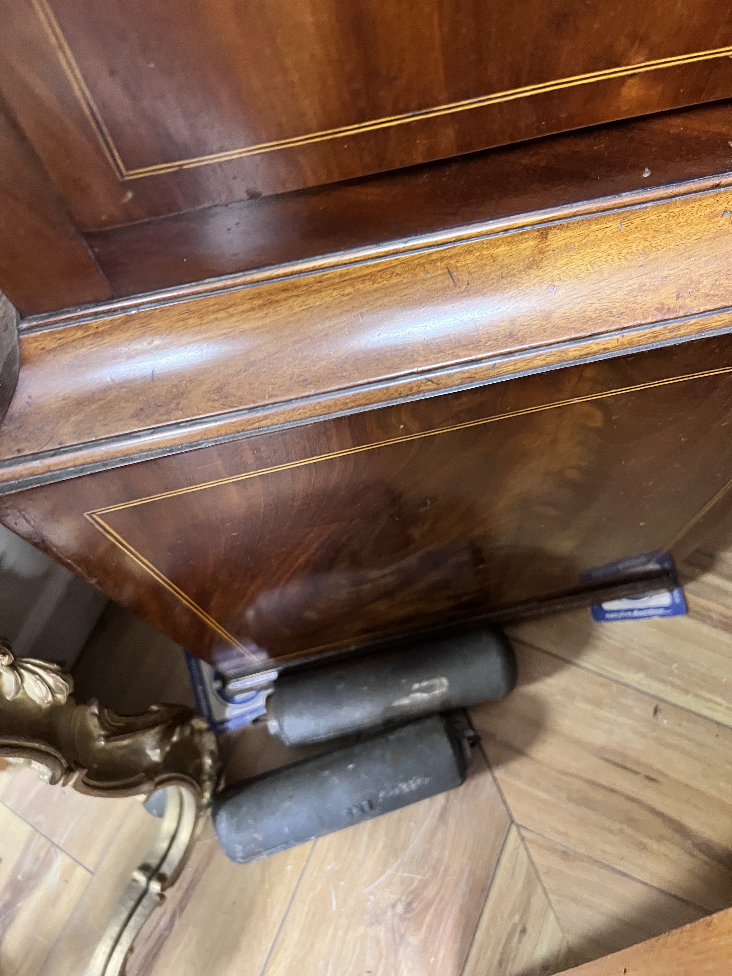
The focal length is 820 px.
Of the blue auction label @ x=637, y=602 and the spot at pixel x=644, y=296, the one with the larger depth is the blue auction label @ x=637, y=602.
